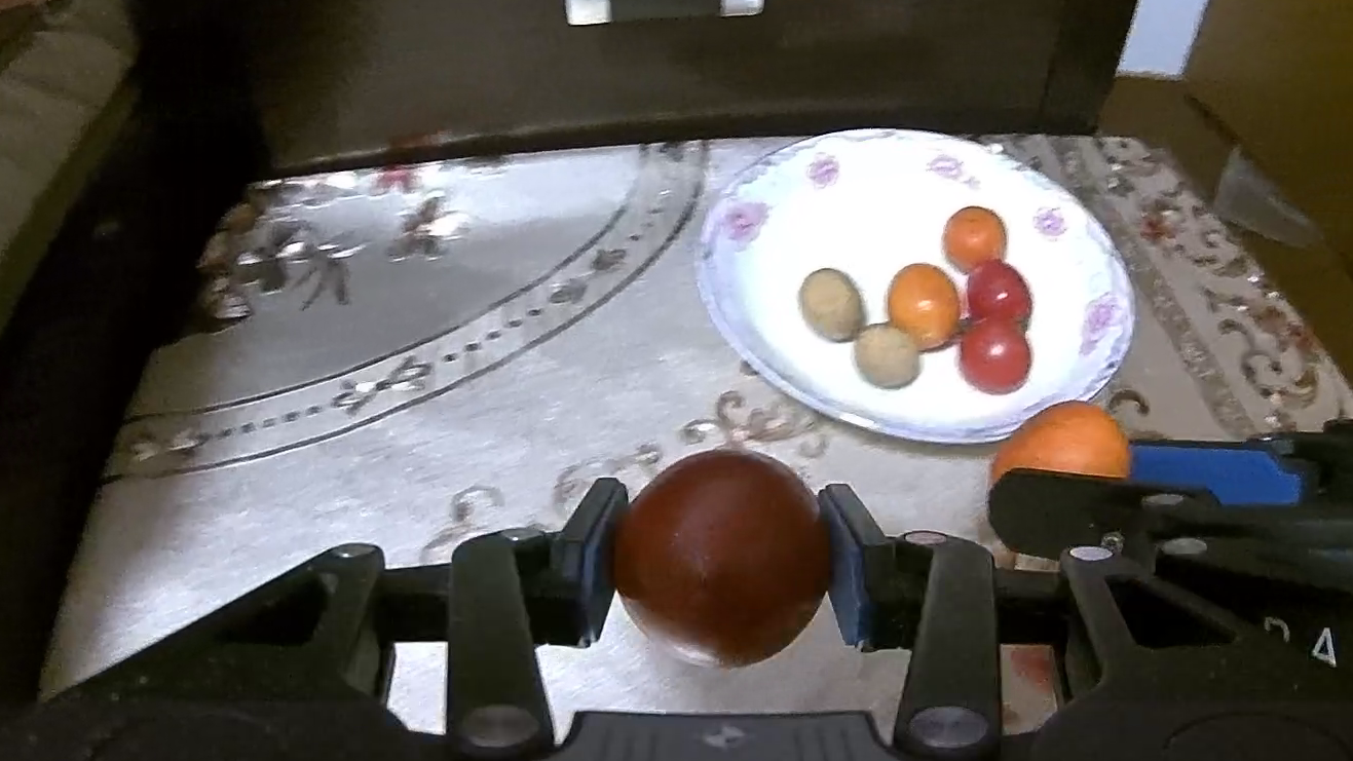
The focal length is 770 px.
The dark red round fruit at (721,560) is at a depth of five inches.
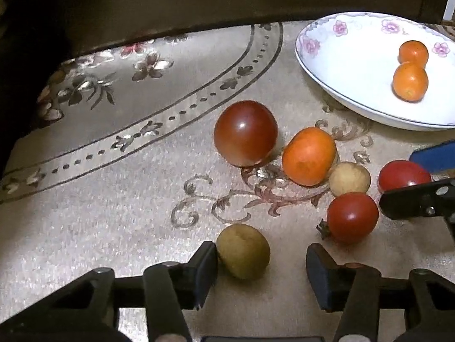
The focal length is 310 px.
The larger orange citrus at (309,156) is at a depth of seven inches.
